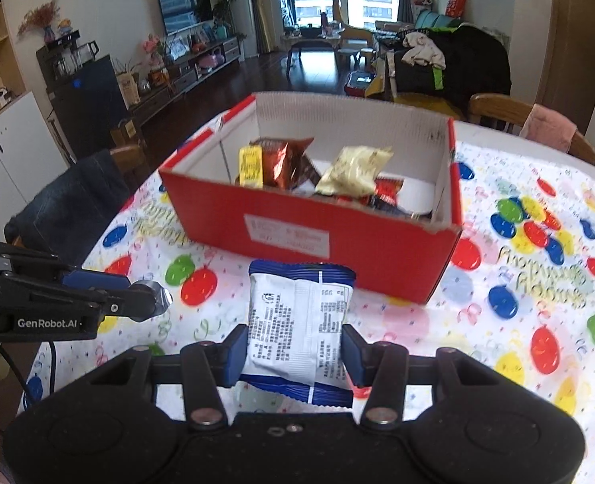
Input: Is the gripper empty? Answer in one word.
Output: No
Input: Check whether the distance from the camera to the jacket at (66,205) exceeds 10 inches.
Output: yes
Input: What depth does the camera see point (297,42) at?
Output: 107.3 inches
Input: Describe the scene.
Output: A black gripper holds a small white and blue packet with printed text above a table covered in a balloon-patterned cloth. Behind it sits an open red box with several wrapped packets inside. A living area with a dark floor, furniture and bright windows is in the background.
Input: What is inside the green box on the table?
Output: The box is red; it holds wrapped packets.
